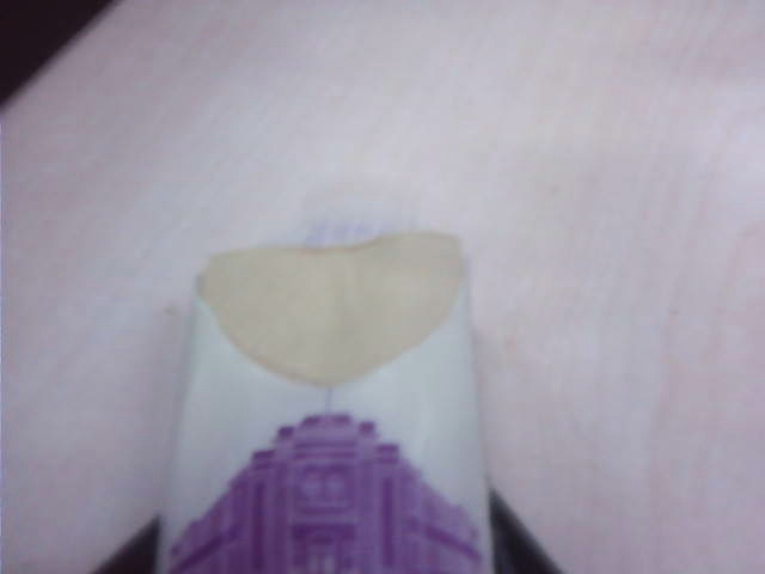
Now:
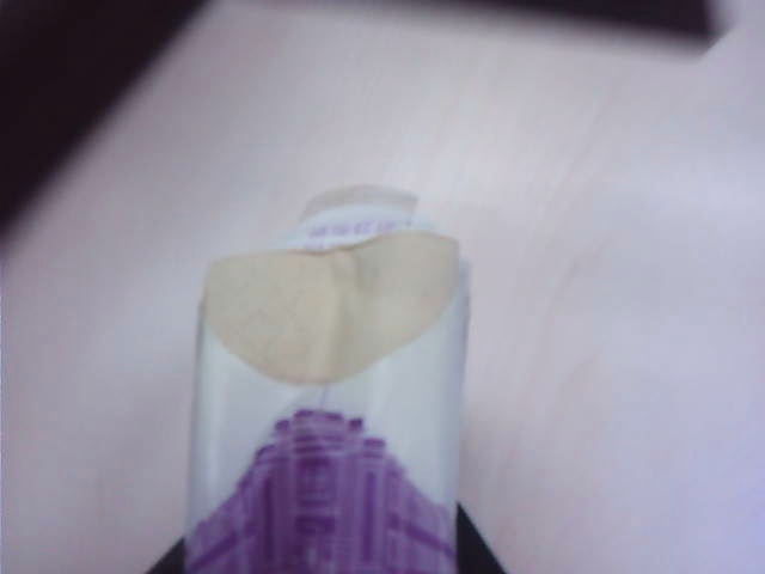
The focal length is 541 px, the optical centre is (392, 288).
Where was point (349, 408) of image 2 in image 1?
moved
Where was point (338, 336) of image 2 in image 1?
moved
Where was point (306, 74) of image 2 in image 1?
out of view
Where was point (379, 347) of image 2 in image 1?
moved
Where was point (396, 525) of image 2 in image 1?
moved
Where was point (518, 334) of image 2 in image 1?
[695, 161]
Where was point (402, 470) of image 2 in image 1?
moved
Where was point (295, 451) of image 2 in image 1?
moved
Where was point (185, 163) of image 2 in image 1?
out of view
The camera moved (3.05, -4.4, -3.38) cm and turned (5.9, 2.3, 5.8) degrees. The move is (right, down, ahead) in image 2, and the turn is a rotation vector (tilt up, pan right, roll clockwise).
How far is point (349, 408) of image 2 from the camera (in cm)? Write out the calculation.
Match in image 1: it moved, so can't triangulate
Depth ≈ 8.4 cm
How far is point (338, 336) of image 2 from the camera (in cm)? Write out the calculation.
Match in image 1: it moved, so can't triangulate
Depth ≈ 9.2 cm
